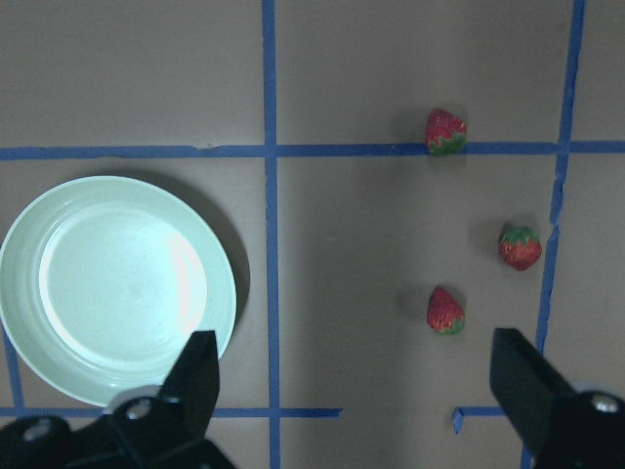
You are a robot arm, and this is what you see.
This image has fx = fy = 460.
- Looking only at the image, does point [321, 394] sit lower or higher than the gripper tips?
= lower
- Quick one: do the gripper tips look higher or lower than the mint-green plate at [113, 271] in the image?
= lower
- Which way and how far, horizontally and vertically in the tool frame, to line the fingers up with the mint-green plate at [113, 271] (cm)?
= 19.3 left, then 4.1 down
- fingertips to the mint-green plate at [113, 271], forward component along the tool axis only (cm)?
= 22.2
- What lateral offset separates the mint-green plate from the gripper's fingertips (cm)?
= 19.3 left
